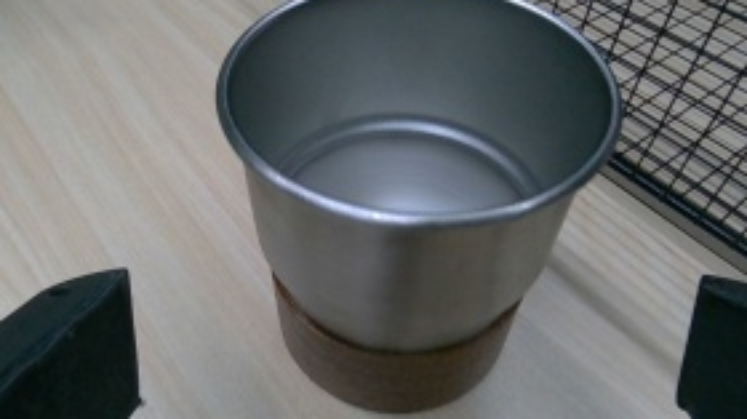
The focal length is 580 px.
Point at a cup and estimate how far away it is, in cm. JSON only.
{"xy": [417, 100], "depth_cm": 15.8}
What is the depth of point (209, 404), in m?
0.160
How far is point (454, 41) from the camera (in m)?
0.144
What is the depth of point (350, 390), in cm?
15.3
